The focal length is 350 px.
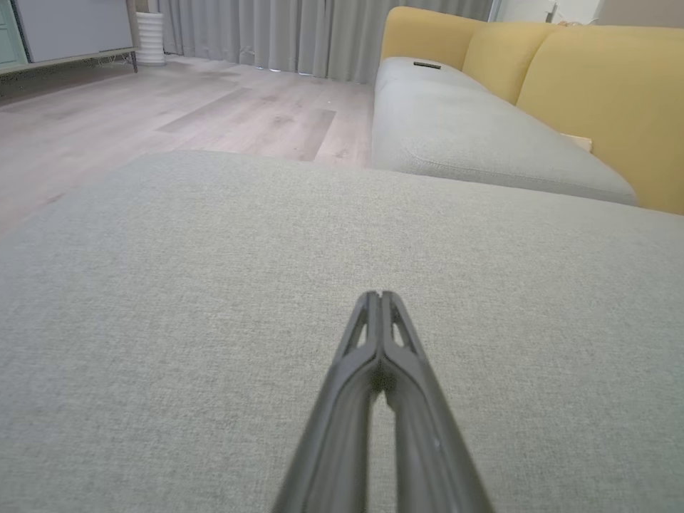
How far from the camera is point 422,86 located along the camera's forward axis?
50.96 inches

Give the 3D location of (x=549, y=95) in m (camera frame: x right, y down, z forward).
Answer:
(0.784, -0.612, 1.253)

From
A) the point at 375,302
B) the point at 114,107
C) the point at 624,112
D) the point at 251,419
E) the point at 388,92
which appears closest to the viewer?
the point at 375,302

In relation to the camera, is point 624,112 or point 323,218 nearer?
point 323,218

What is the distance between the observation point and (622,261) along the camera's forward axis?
0.315 m

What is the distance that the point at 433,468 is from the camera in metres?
0.053

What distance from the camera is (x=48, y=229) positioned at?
0.311m

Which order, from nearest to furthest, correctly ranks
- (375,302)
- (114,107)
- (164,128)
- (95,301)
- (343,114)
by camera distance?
(375,302), (95,301), (164,128), (114,107), (343,114)

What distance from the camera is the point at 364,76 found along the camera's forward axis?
3.600 meters

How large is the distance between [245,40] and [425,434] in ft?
13.638

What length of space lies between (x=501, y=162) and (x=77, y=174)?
130.6 cm

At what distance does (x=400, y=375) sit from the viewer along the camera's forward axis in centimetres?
7.2

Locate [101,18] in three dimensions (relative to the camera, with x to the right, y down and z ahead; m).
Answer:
(-1.462, -1.448, 2.233)

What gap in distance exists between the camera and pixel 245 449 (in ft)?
0.556

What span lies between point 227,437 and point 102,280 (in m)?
0.153

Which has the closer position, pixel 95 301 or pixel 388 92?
pixel 95 301

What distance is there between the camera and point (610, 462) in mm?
172

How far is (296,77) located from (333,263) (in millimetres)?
3526

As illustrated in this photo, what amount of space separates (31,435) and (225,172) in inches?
12.40

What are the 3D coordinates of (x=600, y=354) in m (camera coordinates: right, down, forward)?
(0.183, 0.069, 0.223)

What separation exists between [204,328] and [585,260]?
0.332 meters

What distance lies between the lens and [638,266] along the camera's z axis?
1.021 feet

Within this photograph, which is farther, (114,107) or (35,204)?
(114,107)
